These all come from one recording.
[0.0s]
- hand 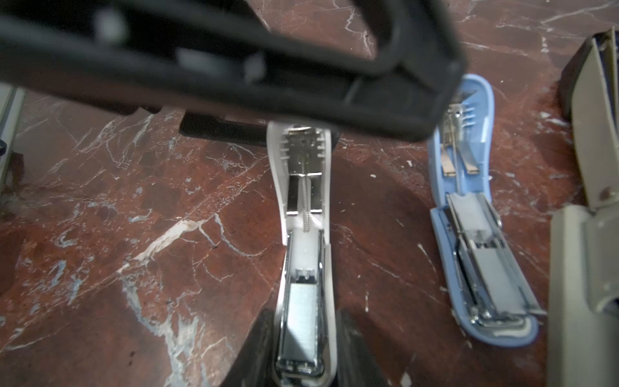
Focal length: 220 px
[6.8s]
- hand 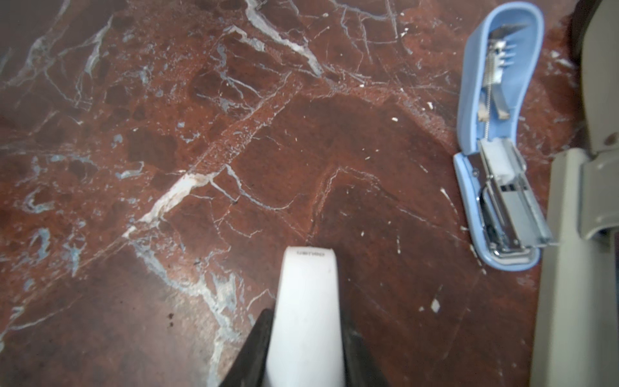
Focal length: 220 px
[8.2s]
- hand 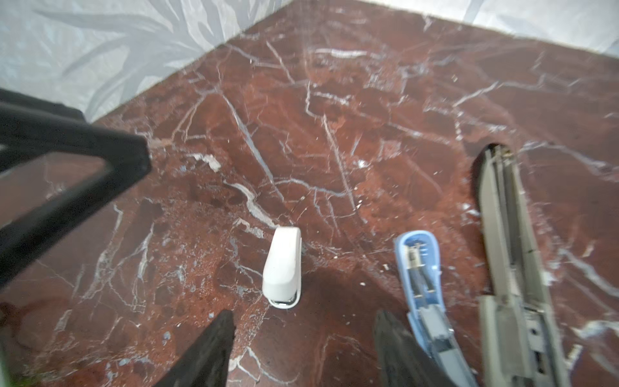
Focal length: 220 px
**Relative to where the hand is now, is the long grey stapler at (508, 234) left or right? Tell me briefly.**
Pretty sure it's right.

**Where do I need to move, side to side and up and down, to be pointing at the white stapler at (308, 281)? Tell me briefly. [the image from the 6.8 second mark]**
0.004 m right and 0.023 m up should do it.

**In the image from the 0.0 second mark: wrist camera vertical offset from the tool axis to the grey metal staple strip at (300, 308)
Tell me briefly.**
I'd say 0.009 m up.

